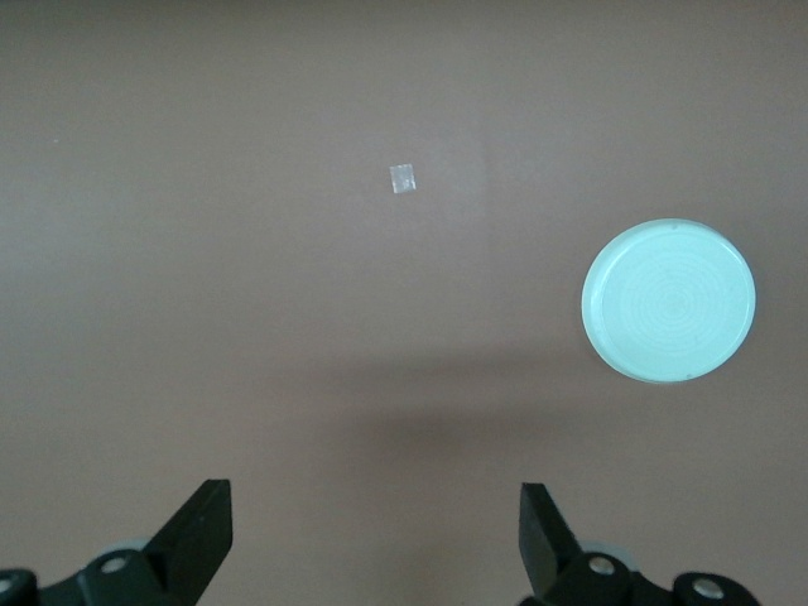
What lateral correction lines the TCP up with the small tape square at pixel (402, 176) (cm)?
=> Right: 0.3 cm.
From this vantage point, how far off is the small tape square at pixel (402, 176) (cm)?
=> 54.0 cm.
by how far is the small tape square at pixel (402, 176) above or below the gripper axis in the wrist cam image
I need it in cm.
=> Up: 17.5 cm.
